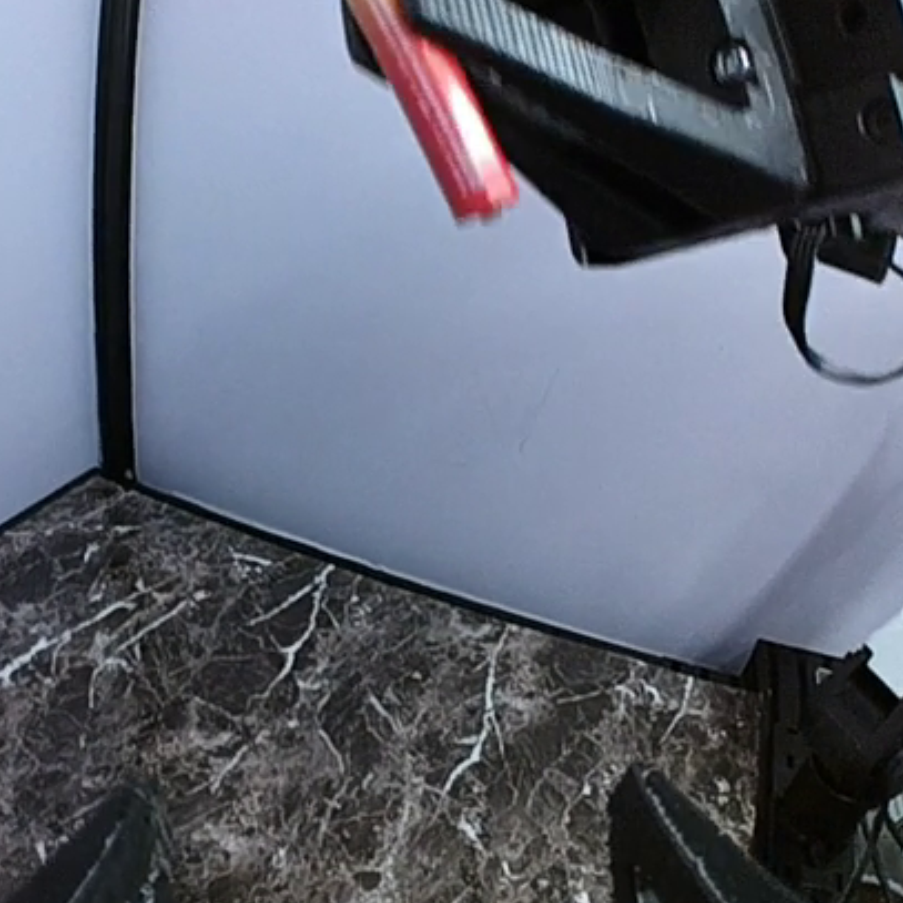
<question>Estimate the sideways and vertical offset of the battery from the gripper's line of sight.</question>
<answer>The gripper is lined up with the battery once it moves 0.5 cm to the right and 8.7 cm up.</answer>
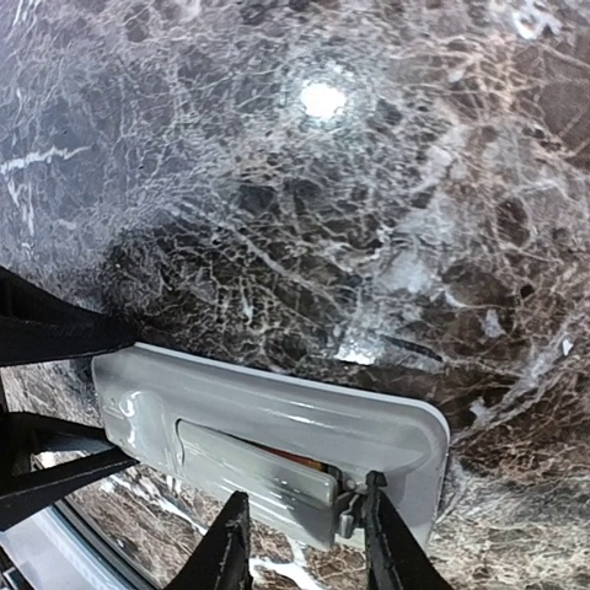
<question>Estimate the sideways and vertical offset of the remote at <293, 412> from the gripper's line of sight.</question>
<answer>The gripper is lined up with the remote at <293, 412> once it moves 0.4 cm to the left and 1.6 cm up.</answer>
